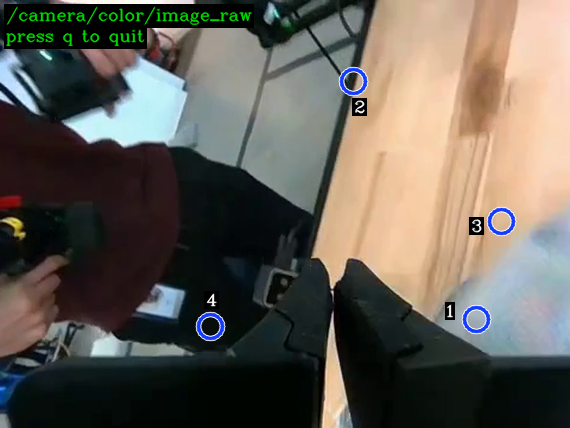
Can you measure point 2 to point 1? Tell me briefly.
Close to 35.5 cm.
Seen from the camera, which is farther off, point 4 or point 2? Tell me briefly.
Point 4 is deeper.
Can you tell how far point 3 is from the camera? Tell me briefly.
Close to 30.8 cm.
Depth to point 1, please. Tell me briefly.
Approximately 29.1 cm.
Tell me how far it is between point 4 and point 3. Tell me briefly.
Somewhere around 62.7 cm.
